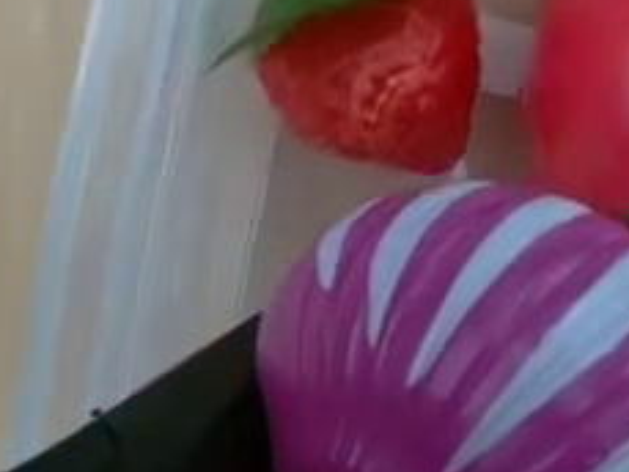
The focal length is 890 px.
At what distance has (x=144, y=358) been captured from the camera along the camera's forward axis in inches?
5.71

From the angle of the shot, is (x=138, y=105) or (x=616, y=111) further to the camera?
(x=138, y=105)

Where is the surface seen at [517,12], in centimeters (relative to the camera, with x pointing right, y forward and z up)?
(3.3, 14.1, 3.7)

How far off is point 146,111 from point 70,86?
0.012m

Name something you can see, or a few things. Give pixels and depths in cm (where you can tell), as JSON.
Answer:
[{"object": "strawberry", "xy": [369, 53], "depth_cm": 9.7}, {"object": "clear tupperware", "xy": [113, 160]}]

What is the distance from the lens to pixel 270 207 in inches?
5.63

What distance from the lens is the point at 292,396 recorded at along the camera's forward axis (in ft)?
0.260

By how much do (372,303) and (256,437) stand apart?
2.0 centimetres

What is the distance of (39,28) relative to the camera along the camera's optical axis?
0.449 ft

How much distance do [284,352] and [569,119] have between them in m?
0.047

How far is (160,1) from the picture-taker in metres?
0.137

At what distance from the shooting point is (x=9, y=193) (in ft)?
0.459

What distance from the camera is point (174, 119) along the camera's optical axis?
14.0cm

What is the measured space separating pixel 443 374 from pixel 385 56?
4.1cm

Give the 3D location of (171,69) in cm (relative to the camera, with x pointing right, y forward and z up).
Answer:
(-2.2, 13.9, 2.6)

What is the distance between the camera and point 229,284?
0.144 meters

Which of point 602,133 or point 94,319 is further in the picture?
point 94,319

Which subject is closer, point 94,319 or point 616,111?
point 616,111
